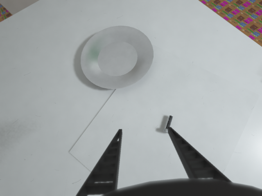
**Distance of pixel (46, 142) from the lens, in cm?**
~30.8 centimeters

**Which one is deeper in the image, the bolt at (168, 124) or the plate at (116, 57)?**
the plate

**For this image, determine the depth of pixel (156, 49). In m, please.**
~0.353 meters

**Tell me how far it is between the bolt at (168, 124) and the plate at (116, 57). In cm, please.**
~21.9 centimeters

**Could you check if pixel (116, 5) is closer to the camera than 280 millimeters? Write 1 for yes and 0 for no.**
0

